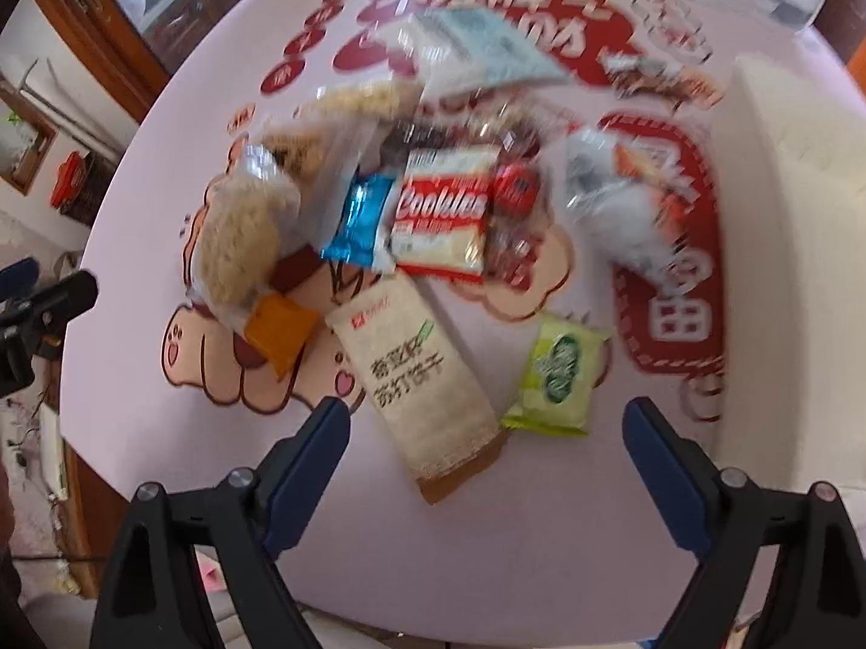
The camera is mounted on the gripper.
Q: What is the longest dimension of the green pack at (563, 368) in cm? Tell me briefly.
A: Around 6.2 cm, longest side.
